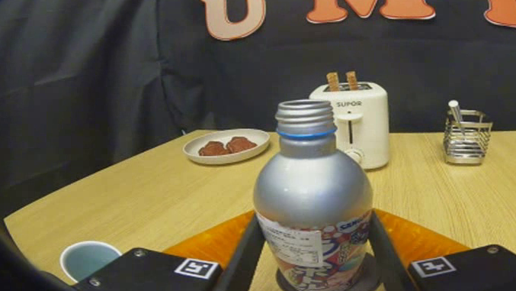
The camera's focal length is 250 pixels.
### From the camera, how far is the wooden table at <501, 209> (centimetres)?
The wooden table at <501, 209> sits about 18.2 centimetres away.

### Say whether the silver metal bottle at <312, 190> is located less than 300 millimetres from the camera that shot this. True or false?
True

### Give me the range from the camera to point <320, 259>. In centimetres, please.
11.8 centimetres from the camera.

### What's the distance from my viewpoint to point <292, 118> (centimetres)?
Roughly 11.1 centimetres.

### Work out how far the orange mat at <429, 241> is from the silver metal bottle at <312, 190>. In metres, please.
Approximately 0.064 metres.

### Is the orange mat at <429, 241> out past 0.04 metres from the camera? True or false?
True

